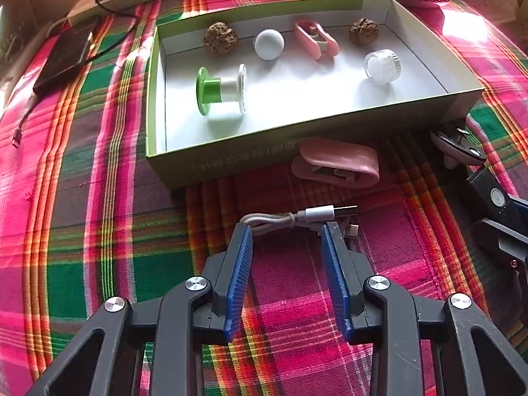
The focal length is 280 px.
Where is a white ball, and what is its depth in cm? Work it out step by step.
Pixel: (269, 43)
Edges: (253, 45), (284, 45)
Span in pixels = 284 - 253 = 31 px
True span ≈ 2.5 cm
Depth = focal length × true span / span in pixels = 280 × 2.5 / 31 = 22.6 cm
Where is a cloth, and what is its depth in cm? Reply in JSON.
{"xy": [76, 227], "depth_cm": 14.1}
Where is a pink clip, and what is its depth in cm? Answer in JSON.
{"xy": [315, 37], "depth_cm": 22.7}
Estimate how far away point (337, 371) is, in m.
0.106
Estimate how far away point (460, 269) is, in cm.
13.3
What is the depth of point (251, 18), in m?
0.228
